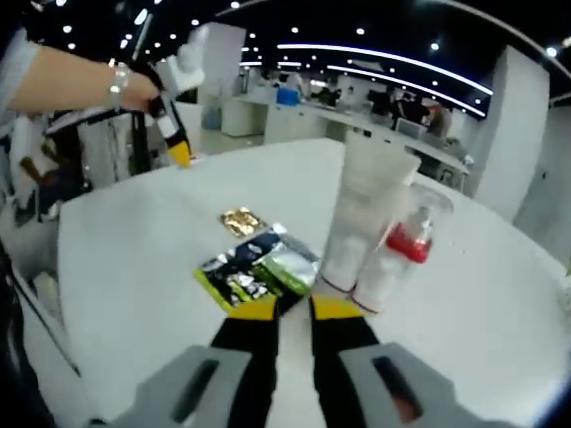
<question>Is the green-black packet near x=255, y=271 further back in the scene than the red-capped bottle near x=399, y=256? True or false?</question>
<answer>true</answer>
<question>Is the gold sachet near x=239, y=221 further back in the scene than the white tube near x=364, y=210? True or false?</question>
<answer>true</answer>
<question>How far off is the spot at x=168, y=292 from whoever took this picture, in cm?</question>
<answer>Roughly 20.9 centimeters.</answer>
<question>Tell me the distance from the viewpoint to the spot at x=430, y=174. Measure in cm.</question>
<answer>Somewhere near 245.0 centimeters.</answer>
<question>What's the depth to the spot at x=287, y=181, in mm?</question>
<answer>Estimated at 512 millimeters.</answer>
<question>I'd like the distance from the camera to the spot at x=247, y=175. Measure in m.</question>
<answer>0.509 meters, roughly.</answer>
